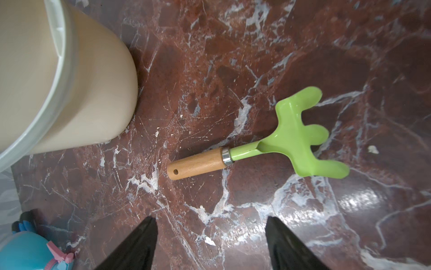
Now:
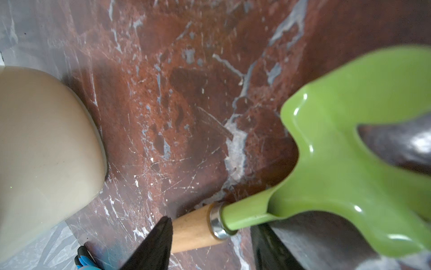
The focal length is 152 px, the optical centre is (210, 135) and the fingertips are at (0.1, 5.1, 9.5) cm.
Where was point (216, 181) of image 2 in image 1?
[225, 132]
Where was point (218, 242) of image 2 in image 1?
[223, 166]
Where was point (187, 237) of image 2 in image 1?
[202, 161]
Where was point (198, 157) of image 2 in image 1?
[218, 117]
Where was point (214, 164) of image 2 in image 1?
[227, 122]
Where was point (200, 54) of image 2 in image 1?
[239, 63]
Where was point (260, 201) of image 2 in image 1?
[253, 143]
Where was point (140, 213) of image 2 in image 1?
[146, 161]
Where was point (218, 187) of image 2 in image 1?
[225, 136]
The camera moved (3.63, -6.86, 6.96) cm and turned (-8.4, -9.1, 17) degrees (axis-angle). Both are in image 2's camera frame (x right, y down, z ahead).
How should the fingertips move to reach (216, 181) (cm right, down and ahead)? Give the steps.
Match in image 1: (225, 132)
Lens distortion: small
Without the rotation = (225, 132) rotated by (8.4, 9.1, -17) degrees = (245, 101)
Parallax in y = 101 - 181 = -80 px
Pixels from centre = 101 - 135 = -34 px
Depth = (focal length * move down - pixels from centre * move ahead) / parallax = (152 * (-6.86) - (-34) * 6.96) / (-80) = (-1042.72 - (-236.64)) / (-80) = -806.08 / (-80) = 10.1 cm
Right of the camera ≈ 0.4 cm
Down from the camera ≈ 2.8 cm
From the fingertips = (right, down, depth) - fingertips = (0.4, 2.8, 10.1) - (0.1, 5.1, 9.5) = (0.3, -2.3, 0.6) cm
Between the fingers? no
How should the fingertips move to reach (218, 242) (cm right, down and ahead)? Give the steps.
Match in image 1: (223, 166)
Lens distortion: small
Without the rotation = (223, 166) rotated by (8.4, 9.1, -17) degrees = (253, 135)
Parallax in y = 135 - 242 = -107 px
Pixels from centre = 135 - 135 = 0 px
Depth = (focal length * move down - pixels from centre * move ahead) / parallax = (152 * (-6.86) - 0 * 6.96) / (-107) = (-1042.72 - 0) / (-107) = -1042.72 / (-107) = 9.7 cm
Right of the camera ≈ 0.5 cm
Down from the camera ≈ 6.3 cm
From the fingertips = (right, down, depth) - fingertips = (0.5, 6.3, 9.7) - (0.1, 5.1, 9.5) = (0.4, 1.2, 0.2) cm
Between the fingers? maybe
